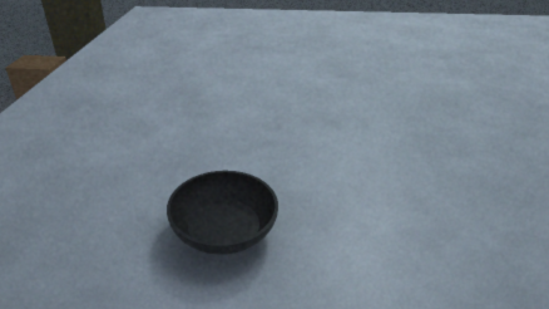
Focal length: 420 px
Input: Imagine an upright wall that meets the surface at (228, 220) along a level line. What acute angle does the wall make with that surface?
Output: 90°
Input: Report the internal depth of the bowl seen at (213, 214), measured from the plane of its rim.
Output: 0.8 inches
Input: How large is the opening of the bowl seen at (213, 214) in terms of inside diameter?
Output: 3.0 inches
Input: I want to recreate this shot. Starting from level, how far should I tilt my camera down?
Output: 35°
